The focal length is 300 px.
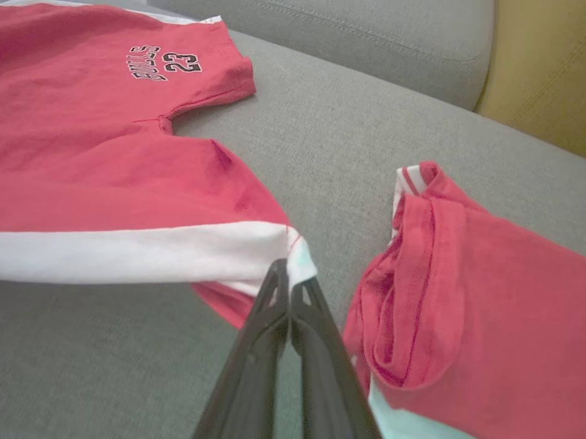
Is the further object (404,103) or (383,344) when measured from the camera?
(404,103)

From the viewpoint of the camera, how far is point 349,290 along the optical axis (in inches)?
7.69

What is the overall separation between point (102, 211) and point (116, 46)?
207mm

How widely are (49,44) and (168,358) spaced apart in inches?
11.38

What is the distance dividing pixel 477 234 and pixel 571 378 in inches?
3.60

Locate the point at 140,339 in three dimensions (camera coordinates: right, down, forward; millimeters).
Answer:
(-89, 71, 169)

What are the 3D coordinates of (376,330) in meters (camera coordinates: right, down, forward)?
(0.045, 0.060, 0.159)

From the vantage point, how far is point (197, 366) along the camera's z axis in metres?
0.165

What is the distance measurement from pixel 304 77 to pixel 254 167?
137 millimetres

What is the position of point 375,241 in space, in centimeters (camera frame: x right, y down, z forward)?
(5.9, 1.6, 21.7)

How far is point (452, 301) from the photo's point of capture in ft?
0.492

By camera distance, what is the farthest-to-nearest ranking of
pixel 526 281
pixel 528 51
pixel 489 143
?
pixel 528 51 → pixel 489 143 → pixel 526 281

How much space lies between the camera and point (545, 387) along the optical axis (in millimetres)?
147

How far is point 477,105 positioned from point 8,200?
57.7 centimetres

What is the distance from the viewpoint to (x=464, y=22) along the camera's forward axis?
49.0cm

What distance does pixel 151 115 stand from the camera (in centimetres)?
23.0

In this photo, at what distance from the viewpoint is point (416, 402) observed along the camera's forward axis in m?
0.138

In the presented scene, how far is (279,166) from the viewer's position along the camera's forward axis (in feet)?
0.797

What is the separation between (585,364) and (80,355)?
28.8 centimetres

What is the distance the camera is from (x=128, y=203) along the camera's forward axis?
0.158 metres

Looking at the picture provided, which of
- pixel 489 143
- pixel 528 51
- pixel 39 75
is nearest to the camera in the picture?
pixel 39 75

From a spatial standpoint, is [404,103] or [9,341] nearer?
[9,341]

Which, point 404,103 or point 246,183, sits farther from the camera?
point 404,103
